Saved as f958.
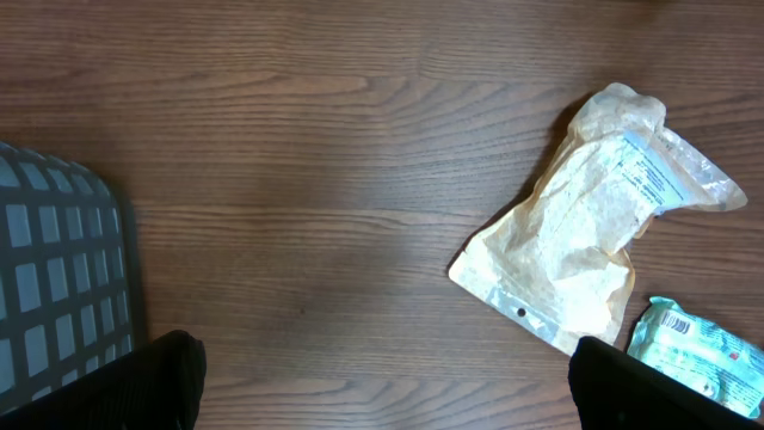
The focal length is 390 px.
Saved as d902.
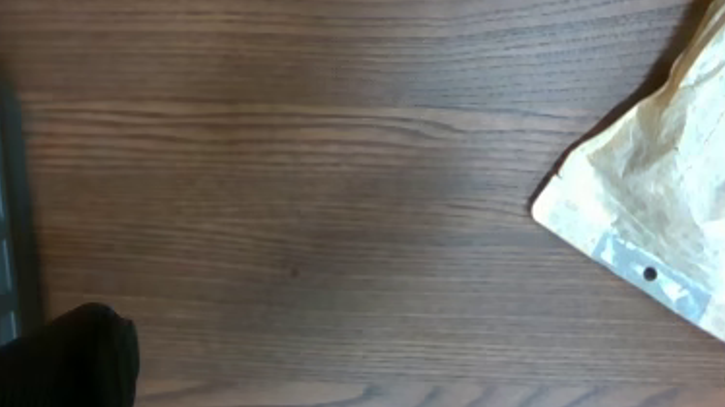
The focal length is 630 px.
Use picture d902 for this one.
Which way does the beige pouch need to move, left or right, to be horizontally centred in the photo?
Left.
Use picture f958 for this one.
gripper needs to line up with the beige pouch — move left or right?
Right.
